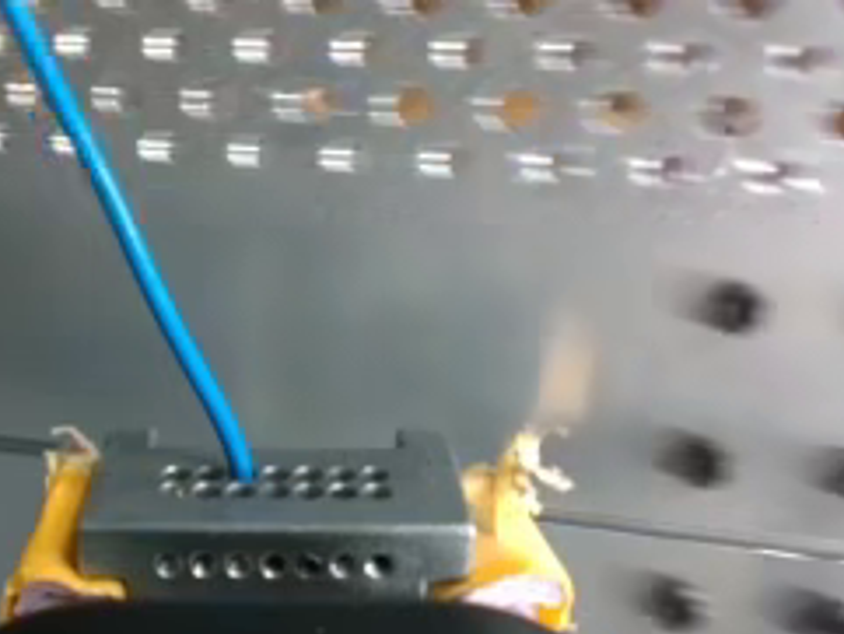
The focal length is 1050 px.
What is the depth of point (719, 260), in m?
0.200
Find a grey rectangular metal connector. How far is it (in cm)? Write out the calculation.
Position in the image: (348, 520)
Edges: (85, 514), (464, 514)
Size in the image = 464 - 85 = 379 px
Actual size ≈ 4.2 cm
Distance from the camera = focal length × actual size / size in the image = 1050 × 4.2 / 379 = 11.6 cm
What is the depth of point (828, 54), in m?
0.187
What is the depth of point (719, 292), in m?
0.202
